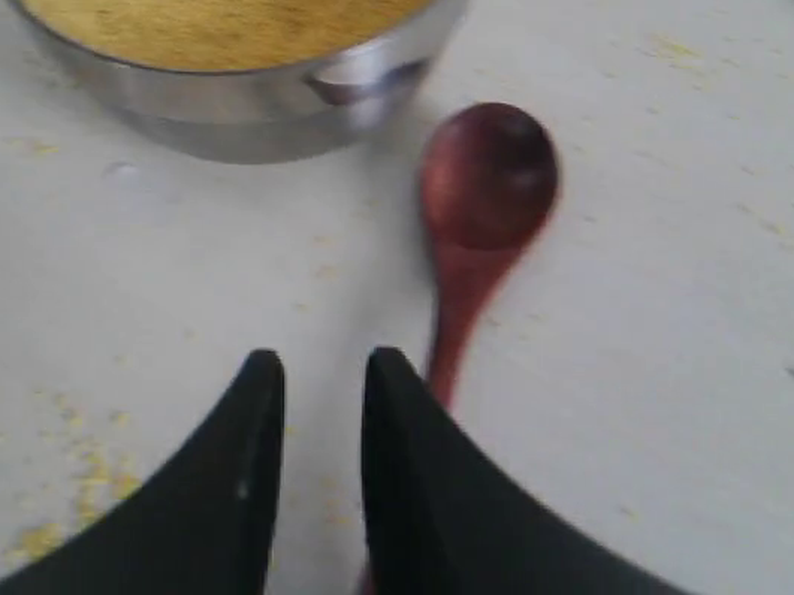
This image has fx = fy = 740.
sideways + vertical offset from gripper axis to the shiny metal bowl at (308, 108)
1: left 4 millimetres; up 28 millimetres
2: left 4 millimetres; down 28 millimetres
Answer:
1
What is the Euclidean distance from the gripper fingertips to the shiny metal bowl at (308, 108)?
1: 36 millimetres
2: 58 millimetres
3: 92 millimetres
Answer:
3
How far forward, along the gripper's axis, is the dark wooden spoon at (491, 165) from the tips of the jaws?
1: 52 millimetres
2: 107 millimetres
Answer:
2
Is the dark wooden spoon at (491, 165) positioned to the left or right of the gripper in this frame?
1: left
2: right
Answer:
2
